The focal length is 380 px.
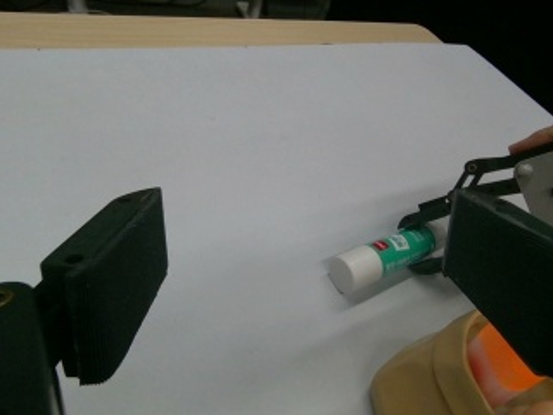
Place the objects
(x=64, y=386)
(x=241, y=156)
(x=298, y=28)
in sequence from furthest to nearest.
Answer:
(x=298, y=28)
(x=241, y=156)
(x=64, y=386)

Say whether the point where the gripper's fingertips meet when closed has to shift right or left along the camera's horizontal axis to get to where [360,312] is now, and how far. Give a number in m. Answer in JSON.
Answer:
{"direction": "right", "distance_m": 0.044}

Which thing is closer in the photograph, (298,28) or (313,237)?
(313,237)

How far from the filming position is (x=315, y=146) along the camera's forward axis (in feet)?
1.118

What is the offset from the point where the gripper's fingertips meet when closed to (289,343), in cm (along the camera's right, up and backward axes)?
(-0.4, -7.9, -11.2)

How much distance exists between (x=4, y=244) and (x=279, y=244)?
0.544 ft

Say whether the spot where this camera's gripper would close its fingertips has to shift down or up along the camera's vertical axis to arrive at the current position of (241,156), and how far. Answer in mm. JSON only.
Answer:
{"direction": "up", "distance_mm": 44}

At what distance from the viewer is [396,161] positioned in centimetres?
35.9

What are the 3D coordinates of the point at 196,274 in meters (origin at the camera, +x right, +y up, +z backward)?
(-0.050, -0.041, -0.235)

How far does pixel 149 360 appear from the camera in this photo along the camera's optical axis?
0.198 m

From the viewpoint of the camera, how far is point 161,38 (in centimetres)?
41.7

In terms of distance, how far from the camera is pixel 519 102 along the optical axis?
0.515 meters

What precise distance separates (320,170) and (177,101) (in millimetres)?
140

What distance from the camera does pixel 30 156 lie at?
25.8 centimetres

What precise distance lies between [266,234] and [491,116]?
0.366m

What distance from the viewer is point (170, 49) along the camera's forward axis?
0.378 m

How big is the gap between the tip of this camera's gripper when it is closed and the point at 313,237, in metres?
0.167

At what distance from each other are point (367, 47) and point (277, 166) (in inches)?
10.99

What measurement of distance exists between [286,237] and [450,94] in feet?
1.108

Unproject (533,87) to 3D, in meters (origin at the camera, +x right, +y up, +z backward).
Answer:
(0.662, 0.310, -0.951)

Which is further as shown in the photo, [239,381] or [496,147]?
[496,147]

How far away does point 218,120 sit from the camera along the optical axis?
32.9cm

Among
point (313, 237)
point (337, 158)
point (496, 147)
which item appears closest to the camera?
point (313, 237)

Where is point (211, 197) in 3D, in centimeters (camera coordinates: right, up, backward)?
(-4.7, 0.7, -27.5)

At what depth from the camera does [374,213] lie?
1.008 ft

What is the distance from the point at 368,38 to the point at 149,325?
512mm

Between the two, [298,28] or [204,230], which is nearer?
[204,230]
